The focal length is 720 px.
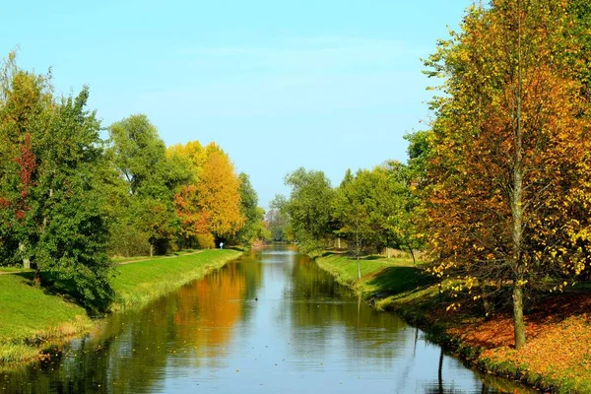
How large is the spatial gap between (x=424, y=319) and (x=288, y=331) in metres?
8.52

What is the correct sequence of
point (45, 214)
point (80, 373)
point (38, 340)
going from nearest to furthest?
point (80, 373) → point (38, 340) → point (45, 214)

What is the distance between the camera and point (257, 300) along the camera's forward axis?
6062cm

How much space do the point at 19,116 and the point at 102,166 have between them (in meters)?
20.7

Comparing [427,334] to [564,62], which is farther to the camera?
[427,334]

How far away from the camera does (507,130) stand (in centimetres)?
3084

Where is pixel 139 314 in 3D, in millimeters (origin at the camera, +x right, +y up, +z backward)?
(-10662, -8039, -49438)

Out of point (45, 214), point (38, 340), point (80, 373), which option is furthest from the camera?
point (45, 214)

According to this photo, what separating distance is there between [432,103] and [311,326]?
16.1 meters

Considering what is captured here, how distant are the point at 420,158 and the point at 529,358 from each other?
2249 centimetres

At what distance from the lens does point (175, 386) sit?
27.8 meters

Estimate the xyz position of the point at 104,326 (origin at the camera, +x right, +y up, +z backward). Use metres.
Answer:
(-11.36, -7.72, -43.16)

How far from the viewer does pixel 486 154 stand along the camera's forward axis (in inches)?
1202

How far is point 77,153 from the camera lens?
4738cm

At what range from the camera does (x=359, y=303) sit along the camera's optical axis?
57688 millimetres

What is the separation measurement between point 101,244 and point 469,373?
24.2 metres

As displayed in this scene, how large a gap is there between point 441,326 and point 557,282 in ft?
22.7

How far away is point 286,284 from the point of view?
76.8 metres

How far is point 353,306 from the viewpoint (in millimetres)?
55594

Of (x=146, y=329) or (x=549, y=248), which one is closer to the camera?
(x=549, y=248)

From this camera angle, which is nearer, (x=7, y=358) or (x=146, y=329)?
(x=7, y=358)

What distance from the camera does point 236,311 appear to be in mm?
52875

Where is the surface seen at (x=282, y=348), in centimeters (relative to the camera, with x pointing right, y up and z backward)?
(-69, -787, -3769)
